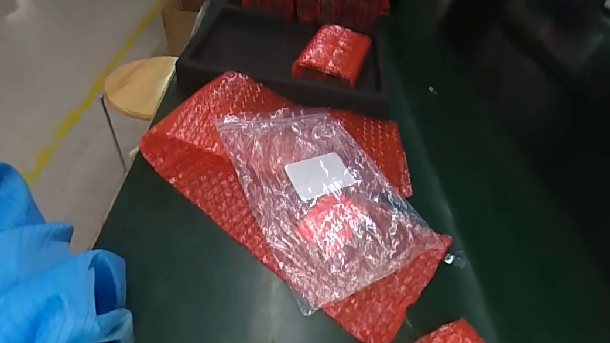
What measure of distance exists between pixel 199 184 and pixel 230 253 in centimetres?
8.7

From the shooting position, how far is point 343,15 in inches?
25.76

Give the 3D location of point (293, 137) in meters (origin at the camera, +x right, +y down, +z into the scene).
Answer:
(-0.014, -0.041, 0.418)

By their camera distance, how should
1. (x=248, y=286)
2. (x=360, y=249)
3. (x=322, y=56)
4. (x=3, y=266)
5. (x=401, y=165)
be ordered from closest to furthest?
(x=3, y=266)
(x=248, y=286)
(x=360, y=249)
(x=401, y=165)
(x=322, y=56)

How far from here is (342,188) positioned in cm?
37.7

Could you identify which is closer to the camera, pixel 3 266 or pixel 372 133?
pixel 3 266

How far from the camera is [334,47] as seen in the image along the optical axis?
0.517 m

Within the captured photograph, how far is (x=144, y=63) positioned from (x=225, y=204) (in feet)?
2.776

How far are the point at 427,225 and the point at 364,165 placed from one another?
9.7cm

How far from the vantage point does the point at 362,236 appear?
33.3 cm

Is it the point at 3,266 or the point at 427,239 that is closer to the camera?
the point at 3,266

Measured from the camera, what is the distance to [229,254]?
318 millimetres

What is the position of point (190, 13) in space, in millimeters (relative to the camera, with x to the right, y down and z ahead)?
(-575, -796, 1715)

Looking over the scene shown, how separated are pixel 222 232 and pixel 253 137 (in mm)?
117

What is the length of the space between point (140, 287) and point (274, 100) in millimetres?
279

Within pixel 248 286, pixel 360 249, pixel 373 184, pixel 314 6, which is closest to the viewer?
pixel 248 286

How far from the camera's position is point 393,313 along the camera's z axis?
0.291 meters

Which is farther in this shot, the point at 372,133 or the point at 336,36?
the point at 336,36

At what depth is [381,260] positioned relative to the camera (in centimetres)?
31.7

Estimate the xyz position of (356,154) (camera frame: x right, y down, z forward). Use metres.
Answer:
(0.062, -0.021, 0.410)

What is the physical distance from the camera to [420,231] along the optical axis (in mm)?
347

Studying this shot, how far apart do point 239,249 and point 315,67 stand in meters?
0.283

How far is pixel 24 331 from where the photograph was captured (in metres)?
0.179
